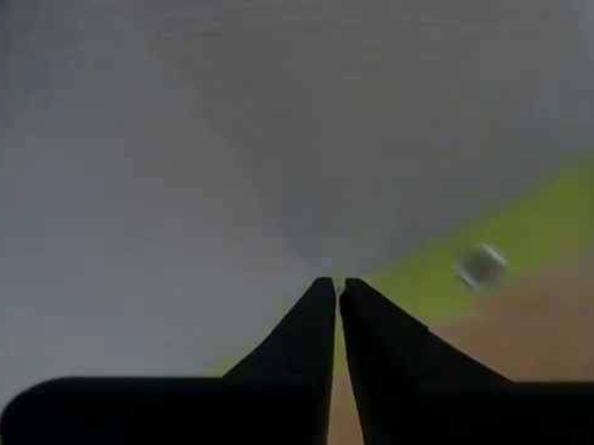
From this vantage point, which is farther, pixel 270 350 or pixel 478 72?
pixel 478 72

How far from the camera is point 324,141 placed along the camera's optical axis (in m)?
0.110

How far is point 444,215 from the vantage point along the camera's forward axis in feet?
0.401

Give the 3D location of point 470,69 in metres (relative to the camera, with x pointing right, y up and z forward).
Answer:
(0.045, 0.040, 0.104)

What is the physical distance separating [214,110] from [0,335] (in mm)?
109

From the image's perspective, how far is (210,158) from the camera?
0.364ft

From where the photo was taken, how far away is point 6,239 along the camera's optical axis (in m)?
0.120

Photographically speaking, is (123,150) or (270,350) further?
(123,150)

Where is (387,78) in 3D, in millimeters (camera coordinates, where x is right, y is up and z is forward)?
(24, 37, 104)

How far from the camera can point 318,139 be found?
0.362 feet

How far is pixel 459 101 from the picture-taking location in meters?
0.107

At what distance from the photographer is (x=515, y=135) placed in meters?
0.112

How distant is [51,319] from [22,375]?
3.1 cm

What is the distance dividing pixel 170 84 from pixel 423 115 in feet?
0.220

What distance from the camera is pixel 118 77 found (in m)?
0.101

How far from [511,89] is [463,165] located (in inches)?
0.91

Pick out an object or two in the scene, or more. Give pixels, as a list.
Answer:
- mesh [217, 162]
